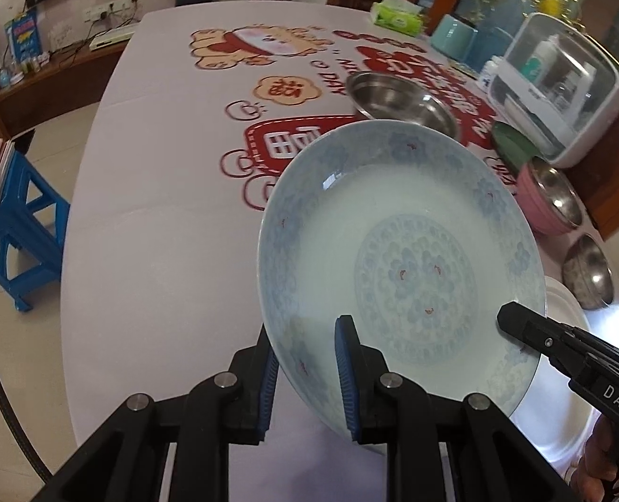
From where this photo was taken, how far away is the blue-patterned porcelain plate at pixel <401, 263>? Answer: Roughly 15.1 cm
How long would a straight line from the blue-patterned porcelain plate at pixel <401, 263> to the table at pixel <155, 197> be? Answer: Roughly 21.5 cm
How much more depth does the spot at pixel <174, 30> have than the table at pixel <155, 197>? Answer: Roughly 19.4 cm
